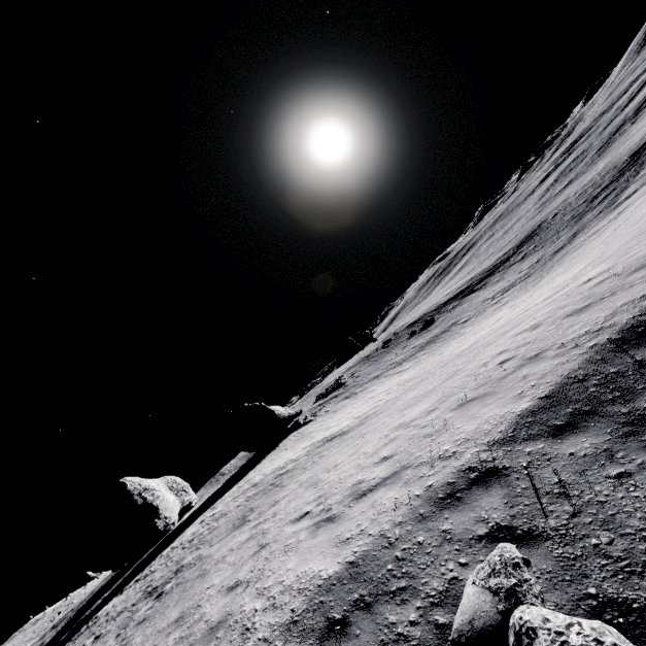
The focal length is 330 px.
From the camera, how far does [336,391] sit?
42.5m

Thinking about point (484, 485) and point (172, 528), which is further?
point (172, 528)

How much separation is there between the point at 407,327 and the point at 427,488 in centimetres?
4966

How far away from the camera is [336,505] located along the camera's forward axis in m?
7.33

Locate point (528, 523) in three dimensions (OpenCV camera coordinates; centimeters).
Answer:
(245, 241, 395)

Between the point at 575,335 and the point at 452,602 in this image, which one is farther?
the point at 575,335

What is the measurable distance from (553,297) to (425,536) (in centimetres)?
1164

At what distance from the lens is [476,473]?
5.08m

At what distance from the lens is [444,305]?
49.8 m

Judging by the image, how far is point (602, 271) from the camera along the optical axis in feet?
35.4

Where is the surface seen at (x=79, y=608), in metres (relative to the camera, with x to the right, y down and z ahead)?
(-20.35, 23.91, 27.61)

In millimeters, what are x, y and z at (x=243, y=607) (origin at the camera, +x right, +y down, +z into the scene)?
(-1394, 4995, 5794)

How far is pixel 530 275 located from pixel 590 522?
3327cm

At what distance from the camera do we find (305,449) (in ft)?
70.2

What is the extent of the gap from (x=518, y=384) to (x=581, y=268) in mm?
11761

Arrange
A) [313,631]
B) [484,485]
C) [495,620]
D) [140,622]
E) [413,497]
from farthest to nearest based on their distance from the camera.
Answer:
[140,622] → [413,497] → [484,485] → [313,631] → [495,620]

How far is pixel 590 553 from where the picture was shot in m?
3.33

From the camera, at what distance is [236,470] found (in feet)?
119

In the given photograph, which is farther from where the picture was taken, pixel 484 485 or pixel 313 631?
pixel 484 485

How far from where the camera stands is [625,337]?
6020mm

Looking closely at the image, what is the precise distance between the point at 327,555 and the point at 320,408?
105 ft

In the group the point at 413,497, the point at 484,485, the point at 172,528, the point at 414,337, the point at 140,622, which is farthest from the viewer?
the point at 414,337

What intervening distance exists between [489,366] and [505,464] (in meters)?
4.91
